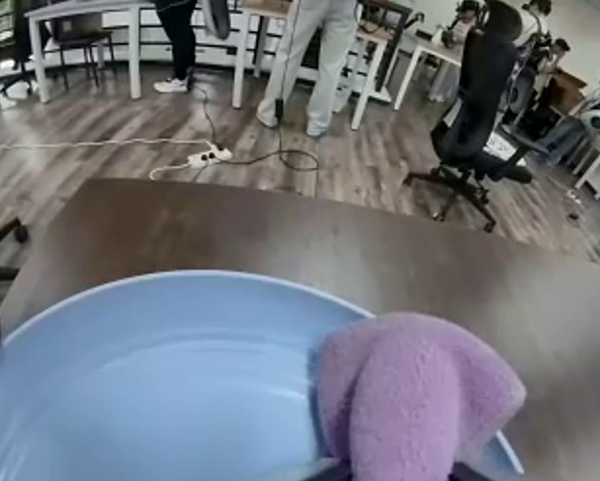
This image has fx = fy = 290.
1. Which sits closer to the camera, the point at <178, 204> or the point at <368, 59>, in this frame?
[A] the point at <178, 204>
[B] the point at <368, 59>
A
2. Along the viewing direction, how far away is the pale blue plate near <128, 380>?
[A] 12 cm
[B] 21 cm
A
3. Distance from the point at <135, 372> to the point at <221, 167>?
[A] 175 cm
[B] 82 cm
A
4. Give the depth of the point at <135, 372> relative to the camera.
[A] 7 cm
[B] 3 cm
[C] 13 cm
C
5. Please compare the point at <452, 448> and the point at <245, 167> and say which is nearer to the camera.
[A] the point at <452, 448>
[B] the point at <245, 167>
A
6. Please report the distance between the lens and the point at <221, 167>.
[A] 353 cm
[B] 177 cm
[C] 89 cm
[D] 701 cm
B
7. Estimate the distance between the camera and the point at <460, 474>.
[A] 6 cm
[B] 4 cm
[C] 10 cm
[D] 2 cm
A
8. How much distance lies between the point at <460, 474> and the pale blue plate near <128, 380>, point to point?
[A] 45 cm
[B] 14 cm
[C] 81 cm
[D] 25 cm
B
